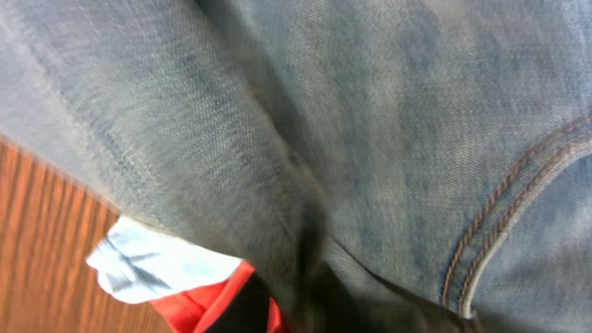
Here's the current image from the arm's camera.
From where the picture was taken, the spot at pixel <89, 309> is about 18.5 centimetres away.
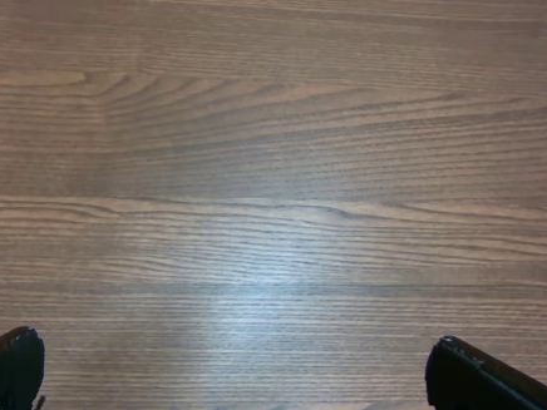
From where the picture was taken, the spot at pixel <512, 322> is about 36.1 centimetres away.
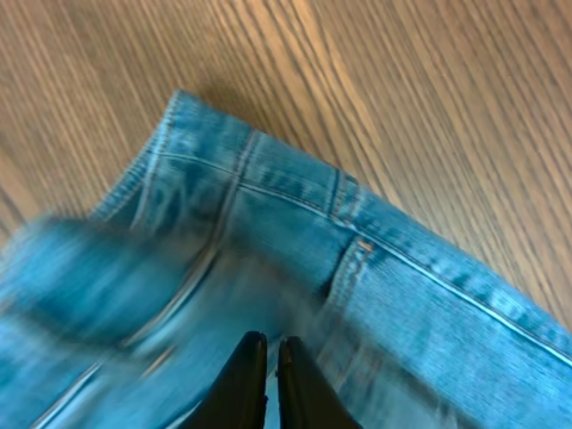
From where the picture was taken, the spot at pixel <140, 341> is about 18.7 centimetres away.
